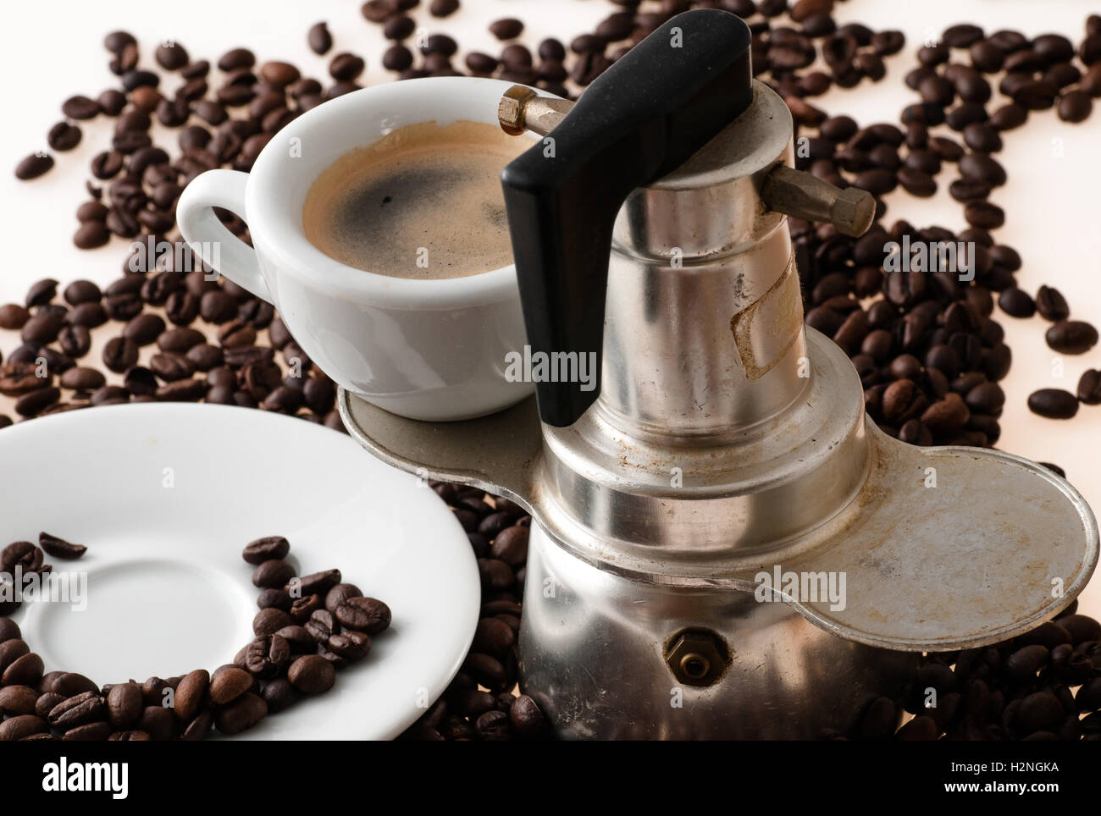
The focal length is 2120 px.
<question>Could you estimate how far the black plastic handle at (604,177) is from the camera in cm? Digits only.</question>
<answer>36.3</answer>
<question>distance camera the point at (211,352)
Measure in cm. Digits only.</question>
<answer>57.3</answer>
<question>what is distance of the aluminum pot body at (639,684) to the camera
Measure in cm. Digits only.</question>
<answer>44.3</answer>
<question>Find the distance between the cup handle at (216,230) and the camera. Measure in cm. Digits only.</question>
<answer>45.9</answer>
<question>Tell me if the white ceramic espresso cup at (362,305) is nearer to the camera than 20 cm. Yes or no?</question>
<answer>no</answer>
